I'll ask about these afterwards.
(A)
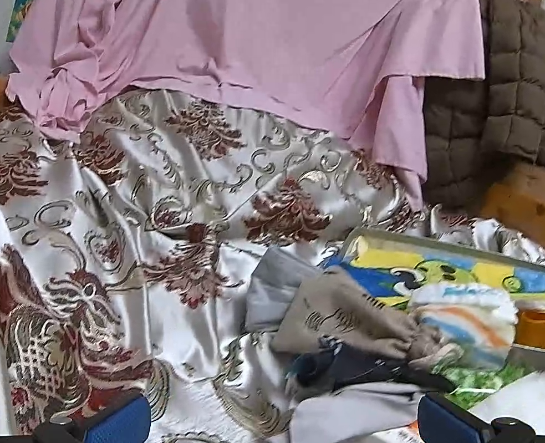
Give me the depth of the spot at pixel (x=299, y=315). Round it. About 35 centimetres
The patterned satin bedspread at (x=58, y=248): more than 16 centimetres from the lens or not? Yes
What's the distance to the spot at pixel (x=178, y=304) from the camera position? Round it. About 36 centimetres
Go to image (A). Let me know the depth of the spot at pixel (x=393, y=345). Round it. About 31 centimetres
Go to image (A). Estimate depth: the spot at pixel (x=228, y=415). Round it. About 25 centimetres
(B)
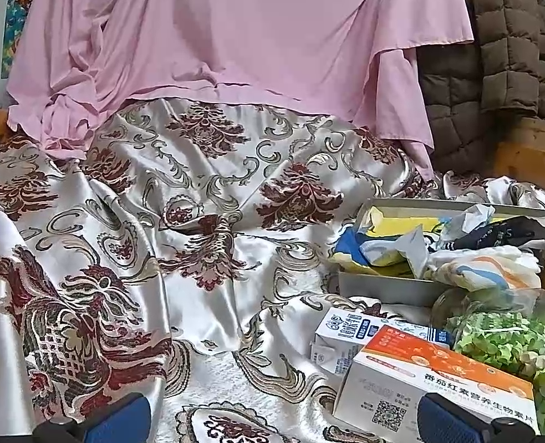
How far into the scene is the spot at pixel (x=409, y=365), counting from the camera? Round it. About 24 centimetres
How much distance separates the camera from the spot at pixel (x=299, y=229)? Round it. About 65 centimetres
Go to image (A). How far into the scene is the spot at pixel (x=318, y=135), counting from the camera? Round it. About 90 centimetres
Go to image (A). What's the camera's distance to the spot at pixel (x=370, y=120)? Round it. About 104 centimetres
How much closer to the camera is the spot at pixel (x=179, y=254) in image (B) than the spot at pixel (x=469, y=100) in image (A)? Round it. 41 centimetres
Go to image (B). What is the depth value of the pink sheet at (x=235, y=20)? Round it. About 107 centimetres
